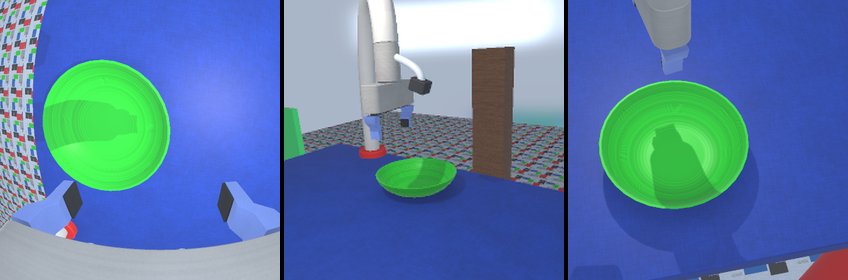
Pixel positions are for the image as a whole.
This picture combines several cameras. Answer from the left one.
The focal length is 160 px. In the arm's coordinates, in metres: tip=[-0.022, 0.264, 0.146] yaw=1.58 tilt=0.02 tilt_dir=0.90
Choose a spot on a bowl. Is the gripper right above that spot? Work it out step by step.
Bowl: pixel (106, 125)
Going straight down, the gripper lands at: (153, 131)
Offset right in the picture ≈ -0.075 m
Offset up in the picture ≈ 0.008 m
Picture right, in the arm's axes = (cos(yaw), sin(yaw)) = (cos(1.58), sin(1.58)) = (-0.009, 1.000)
Picture up, in the arm's axes = (-sin(yaw), cos(yaw)) = (-1.000, -0.009)
Move = offset right × picture right + offset up × picture up = -0.075 × (-0.009, 1.000) + 0.008 × (-1.000, -0.009) = (-0.007, -0.075) m
Goal = tip + move = (-0.022, 0.264) + (-0.007, -0.075) = (-0.029, 0.189) m
Length of the move = √((-0.007)² + (-0.075)²) = 0.075 m
Lined up (within 0.02 m)? 0.075 ≥ 0.02, so no
